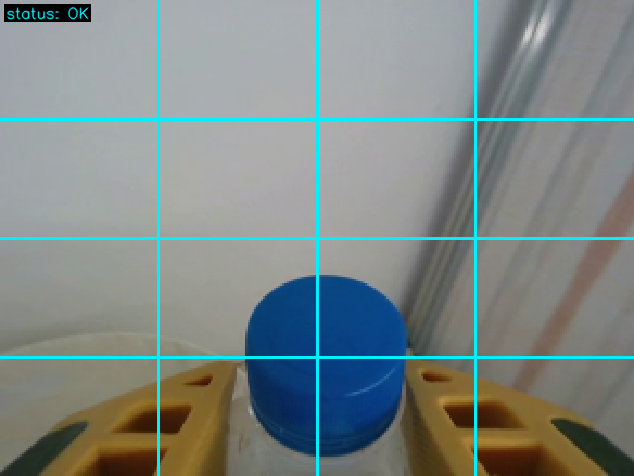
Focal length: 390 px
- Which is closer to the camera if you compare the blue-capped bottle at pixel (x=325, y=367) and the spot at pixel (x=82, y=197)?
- The blue-capped bottle at pixel (x=325, y=367).
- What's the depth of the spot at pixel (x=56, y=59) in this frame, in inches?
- 15.5 inches.
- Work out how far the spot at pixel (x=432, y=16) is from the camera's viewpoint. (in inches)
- 24.9 inches.
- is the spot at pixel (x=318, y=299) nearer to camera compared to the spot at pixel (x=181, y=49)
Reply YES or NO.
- YES.
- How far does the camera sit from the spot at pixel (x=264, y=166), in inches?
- 23.0 inches.
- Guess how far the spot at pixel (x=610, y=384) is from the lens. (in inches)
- 25.3 inches.
